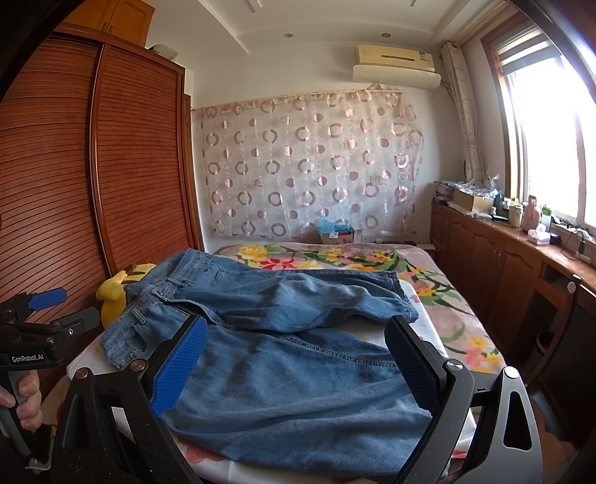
Relative to the camera, the point at <126, 259> sits at a depth of 77.9 cm.
